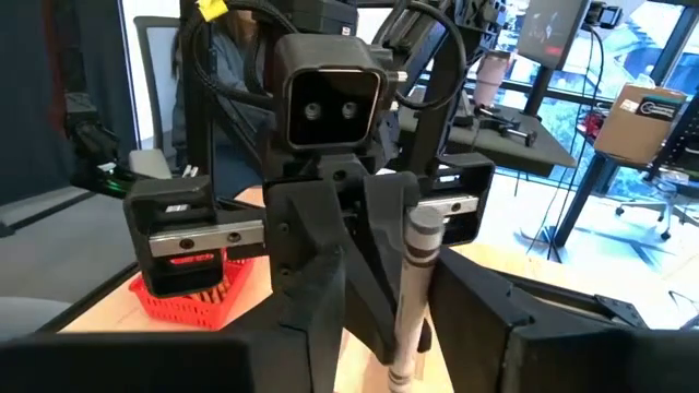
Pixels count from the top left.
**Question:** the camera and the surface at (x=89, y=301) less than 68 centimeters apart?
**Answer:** yes

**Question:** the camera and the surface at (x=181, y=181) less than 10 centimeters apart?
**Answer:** no

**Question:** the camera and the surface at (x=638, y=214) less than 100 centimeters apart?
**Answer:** no

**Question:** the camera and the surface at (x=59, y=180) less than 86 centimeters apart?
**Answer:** no

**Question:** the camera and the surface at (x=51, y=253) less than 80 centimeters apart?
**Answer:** no

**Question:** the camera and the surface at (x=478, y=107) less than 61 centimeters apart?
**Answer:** no

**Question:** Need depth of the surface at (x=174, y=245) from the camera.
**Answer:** approximately 15.4 centimeters

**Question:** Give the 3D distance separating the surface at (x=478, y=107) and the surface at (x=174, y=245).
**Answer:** approximately 105.1 centimeters

